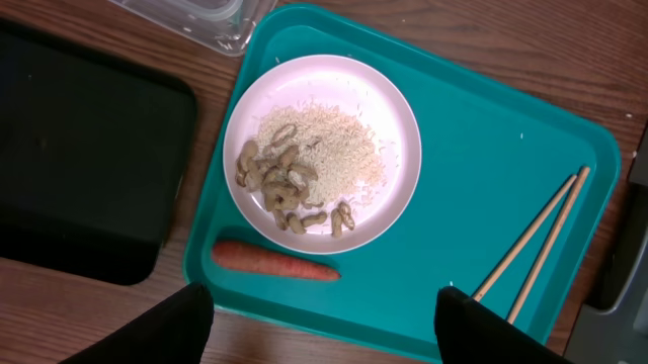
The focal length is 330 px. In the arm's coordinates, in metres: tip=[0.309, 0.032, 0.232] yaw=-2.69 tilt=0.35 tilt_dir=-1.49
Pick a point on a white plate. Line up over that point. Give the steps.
White plate: pixel (327, 80)
Spot straight below the gripper: (293, 190)
Gap right in the picture ≈ 0.033 m
Gap up in the picture ≈ 0.102 m
Picture right, in the arm's axes = (cos(yaw), sin(yaw)) = (cos(-2.69), sin(-2.69)) = (-0.900, -0.436)
Picture up, in the arm's axes = (-sin(yaw), cos(yaw)) = (0.436, -0.900)
Move = gap right × picture right + gap up × picture up = 0.033 × (-0.900, -0.436) + 0.102 × (0.436, -0.900) = (0.015, -0.106) m
Goal = tip + move = (0.309, 0.032) + (0.015, -0.106) = (0.324, -0.074) m
Distance to move = √(0.015² + (-0.106)²) = 0.107 m
Lined up to begin with (within 0.02 m)? 0.107 ≥ 0.02, so no
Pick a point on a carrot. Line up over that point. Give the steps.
Carrot: pixel (237, 256)
Spot straight below the gripper: (293, 190)
Gap right in the picture ≈ -0.052 m
Gap up in the picture ≈ -0.062 m
Picture right, in the arm's axes = (cos(yaw), sin(yaw)) = (cos(-2.69), sin(-2.69)) = (-0.900, -0.436)
Picture up, in the arm's axes = (-sin(yaw), cos(yaw)) = (0.436, -0.900)
Move = gap right × picture right + gap up × picture up = -0.052 × (-0.900, -0.436) + (-0.062) × (0.436, -0.900) = (0.020, 0.078) m
Goal = tip + move = (0.309, 0.032) + (0.020, 0.078) = (0.329, 0.110) m
Distance to move = √(0.020² + 0.078²) = 0.081 m
Lined up to begin with (within 0.02 m)? 0.081 ≥ 0.02, so no
